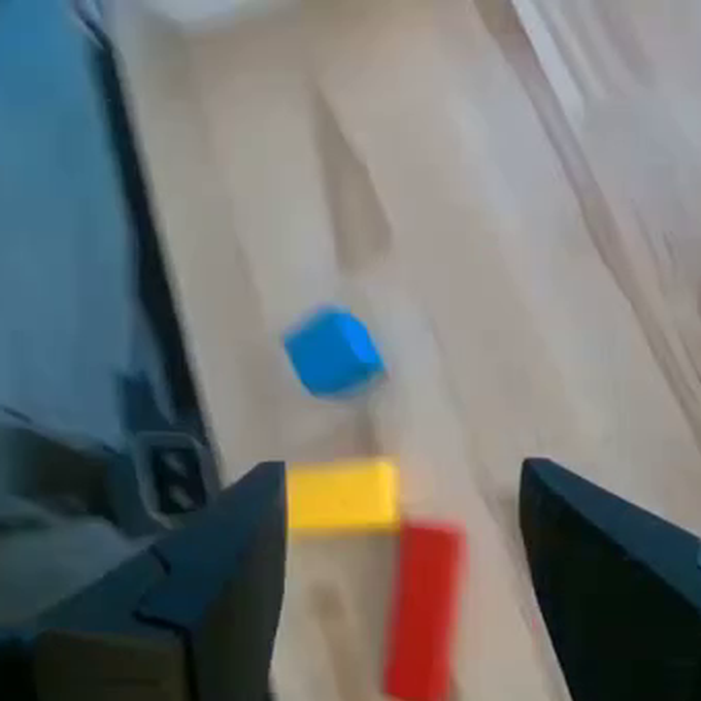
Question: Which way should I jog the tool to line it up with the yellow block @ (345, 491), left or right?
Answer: Left.

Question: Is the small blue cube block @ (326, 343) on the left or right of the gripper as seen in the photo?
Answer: Left.

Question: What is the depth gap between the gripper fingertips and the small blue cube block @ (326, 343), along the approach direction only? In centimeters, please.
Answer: 19.4 centimeters.

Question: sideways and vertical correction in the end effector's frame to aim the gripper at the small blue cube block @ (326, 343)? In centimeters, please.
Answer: Left 2.1 centimeters, down 3.9 centimeters.

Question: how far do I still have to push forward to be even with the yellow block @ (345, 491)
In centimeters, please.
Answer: 17.4 centimeters.

